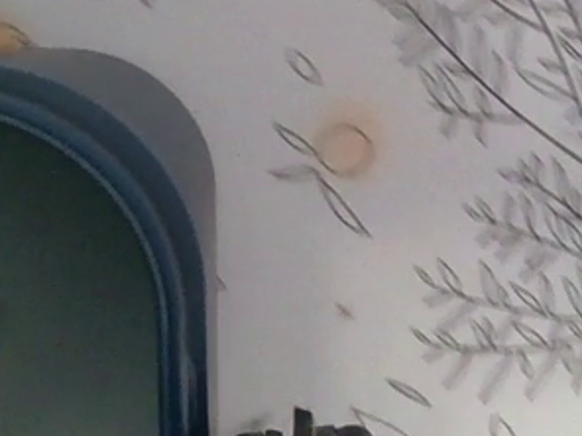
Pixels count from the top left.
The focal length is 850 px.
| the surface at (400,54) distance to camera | 13 centimeters |
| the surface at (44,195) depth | 13 centimeters |
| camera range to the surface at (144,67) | 13 centimeters |
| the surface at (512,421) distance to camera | 15 centimeters |
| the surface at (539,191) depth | 14 centimeters |
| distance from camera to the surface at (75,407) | 14 centimeters |
